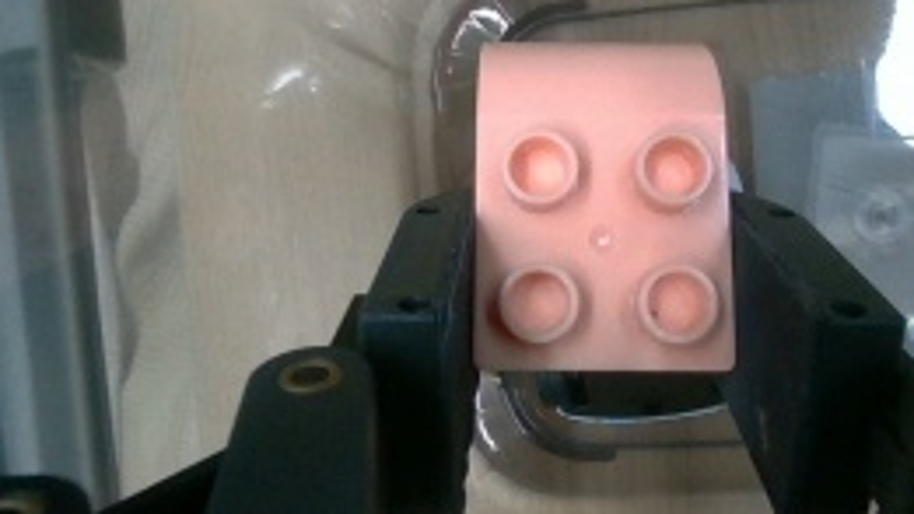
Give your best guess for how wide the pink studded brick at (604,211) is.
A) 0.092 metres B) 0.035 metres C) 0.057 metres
B
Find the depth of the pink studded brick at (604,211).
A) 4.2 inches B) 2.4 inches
A
